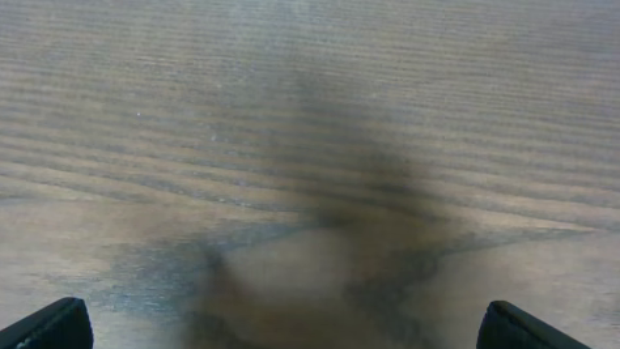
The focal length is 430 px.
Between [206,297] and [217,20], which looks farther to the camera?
[217,20]

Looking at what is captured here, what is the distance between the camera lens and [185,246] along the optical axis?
17.8 centimetres

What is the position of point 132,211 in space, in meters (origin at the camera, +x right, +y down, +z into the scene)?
(-0.078, 0.016, 0.182)

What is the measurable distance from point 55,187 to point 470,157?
193mm

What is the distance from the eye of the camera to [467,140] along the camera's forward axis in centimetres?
21.2

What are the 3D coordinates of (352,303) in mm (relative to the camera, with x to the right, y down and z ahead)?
(17, 53, 174)

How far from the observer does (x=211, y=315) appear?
167mm

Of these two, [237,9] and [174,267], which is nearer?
[174,267]

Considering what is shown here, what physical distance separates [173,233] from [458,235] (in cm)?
12.4

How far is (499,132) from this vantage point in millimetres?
216

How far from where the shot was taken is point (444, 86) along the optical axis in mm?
225

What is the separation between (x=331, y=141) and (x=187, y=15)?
0.110 meters

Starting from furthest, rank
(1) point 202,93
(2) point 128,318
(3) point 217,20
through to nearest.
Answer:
(3) point 217,20, (1) point 202,93, (2) point 128,318

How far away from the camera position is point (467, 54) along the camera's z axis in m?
0.235

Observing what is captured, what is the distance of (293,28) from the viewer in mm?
233

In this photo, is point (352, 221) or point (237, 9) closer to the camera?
point (352, 221)

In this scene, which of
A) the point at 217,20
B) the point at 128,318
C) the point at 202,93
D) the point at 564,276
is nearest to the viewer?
the point at 128,318

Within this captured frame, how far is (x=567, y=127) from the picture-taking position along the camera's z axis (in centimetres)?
22.0

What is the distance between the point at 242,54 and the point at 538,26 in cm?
16.8

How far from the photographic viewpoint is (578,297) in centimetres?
18.4

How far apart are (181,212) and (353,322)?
86 mm

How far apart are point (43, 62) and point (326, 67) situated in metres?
0.148

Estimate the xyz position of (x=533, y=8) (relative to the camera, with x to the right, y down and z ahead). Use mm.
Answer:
(129, -97, 254)
